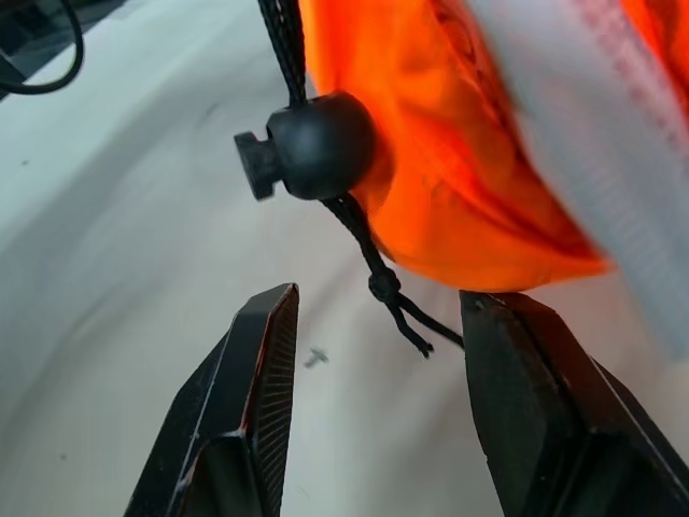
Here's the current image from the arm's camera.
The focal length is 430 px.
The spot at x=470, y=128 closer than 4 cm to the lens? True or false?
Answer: false
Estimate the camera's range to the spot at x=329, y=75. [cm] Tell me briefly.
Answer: The spot at x=329, y=75 is at a depth of 8.9 cm.
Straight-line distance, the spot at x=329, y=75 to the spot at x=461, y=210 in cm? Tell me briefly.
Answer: Measured point to point, the spot at x=329, y=75 and the spot at x=461, y=210 are 4.0 cm apart.
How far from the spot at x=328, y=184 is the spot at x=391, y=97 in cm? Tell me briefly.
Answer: As the crow flies, the spot at x=391, y=97 to the spot at x=328, y=184 is 2.0 cm.
